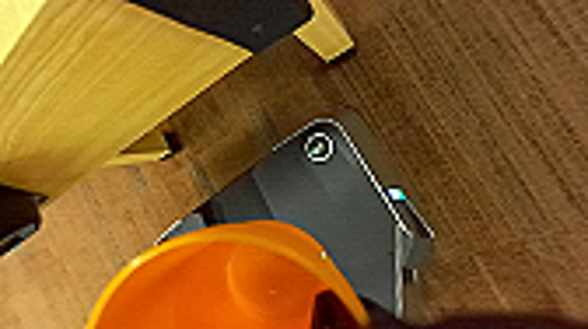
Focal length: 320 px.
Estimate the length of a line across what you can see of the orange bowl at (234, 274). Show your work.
Actual size ≈ 8.9 cm
Edge pixels: (117, 274), (341, 274)
Size in pixels = 341 − 117 = 224 px
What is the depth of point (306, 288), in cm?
15.2
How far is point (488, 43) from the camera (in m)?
0.71
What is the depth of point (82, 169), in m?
0.33
